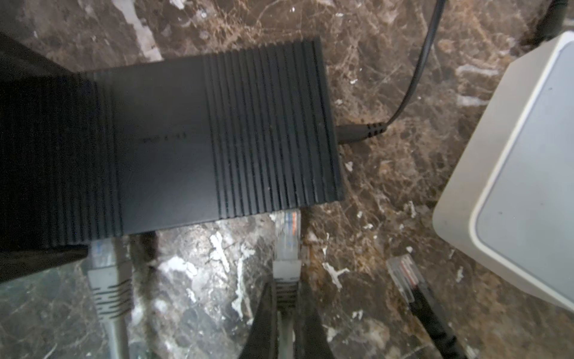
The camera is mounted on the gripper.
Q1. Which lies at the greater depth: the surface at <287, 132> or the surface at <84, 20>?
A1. The surface at <84, 20>

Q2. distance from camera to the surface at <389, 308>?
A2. 10.5 cm

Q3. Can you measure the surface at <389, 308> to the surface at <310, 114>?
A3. 10.1 cm

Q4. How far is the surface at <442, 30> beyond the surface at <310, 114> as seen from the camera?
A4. 3.0 cm

